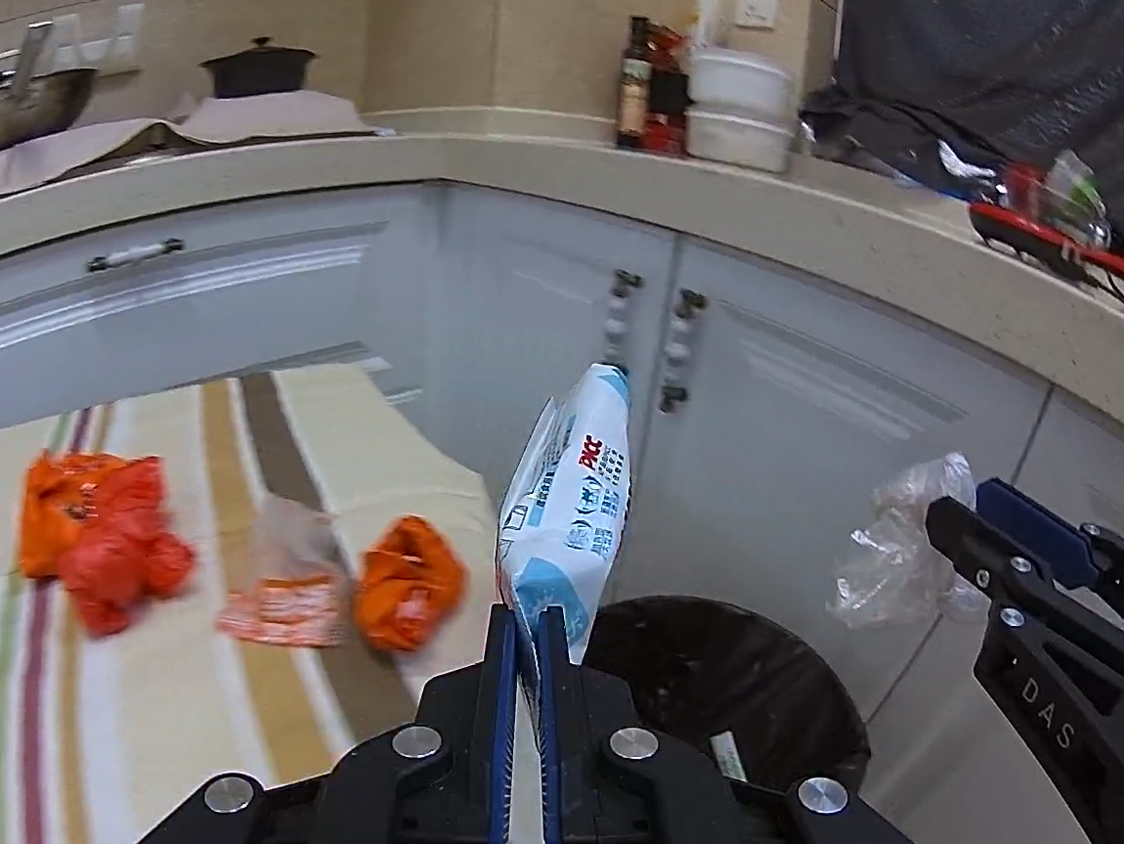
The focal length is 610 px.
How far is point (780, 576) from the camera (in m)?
0.520
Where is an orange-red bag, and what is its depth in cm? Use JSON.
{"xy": [415, 580], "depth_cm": 23.1}
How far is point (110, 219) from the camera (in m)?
0.489
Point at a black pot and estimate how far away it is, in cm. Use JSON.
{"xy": [269, 67], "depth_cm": 70.9}
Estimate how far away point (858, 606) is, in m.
0.181
